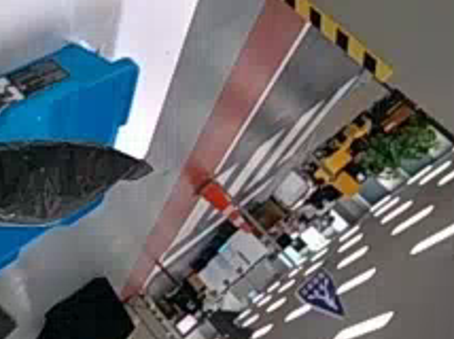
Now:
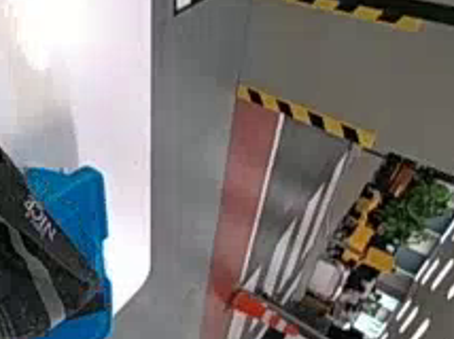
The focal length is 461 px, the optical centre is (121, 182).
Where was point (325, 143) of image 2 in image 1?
[340, 62]
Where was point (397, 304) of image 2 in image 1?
[346, 227]
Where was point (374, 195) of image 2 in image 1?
[365, 125]
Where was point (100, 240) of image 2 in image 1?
[118, 126]
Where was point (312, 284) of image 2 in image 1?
[278, 192]
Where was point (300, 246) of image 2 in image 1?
[279, 155]
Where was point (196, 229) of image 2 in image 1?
[188, 116]
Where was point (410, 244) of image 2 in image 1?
[379, 178]
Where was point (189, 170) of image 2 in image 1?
[200, 57]
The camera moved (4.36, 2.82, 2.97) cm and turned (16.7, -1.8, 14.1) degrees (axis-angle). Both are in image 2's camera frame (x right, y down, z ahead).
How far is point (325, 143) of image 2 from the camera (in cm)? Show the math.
In image 1: (340, 62)
Lens distortion: small
With the camera's turn undone = (340, 62) rotated by (-16.7, 1.8, -14.1) degrees = (328, 148)
Shift in y = 148 - 143 = 5 px, too small to triangulate
Depth: about 530.9 cm
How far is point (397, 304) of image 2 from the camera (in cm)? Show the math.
In image 1: (346, 227)
Lens distortion: small
With the camera's turn undone = (346, 227) rotated by (-16.7, 1.8, -14.1) degrees = (399, 307)
Shift in y = 307 - 304 = 3 px, too small to triangulate
Depth: about 884.0 cm
